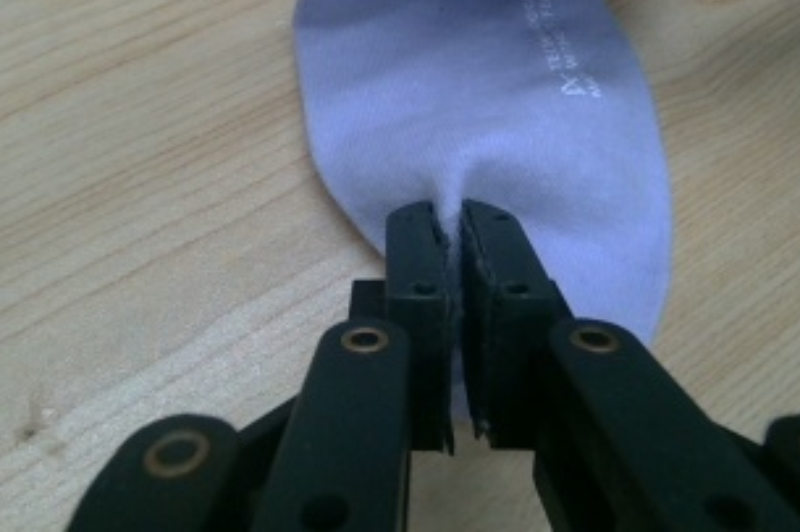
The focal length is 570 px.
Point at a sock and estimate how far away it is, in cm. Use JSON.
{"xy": [478, 93], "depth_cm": 11.6}
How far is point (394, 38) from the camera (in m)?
0.123
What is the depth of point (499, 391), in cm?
7.5
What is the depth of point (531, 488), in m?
0.107
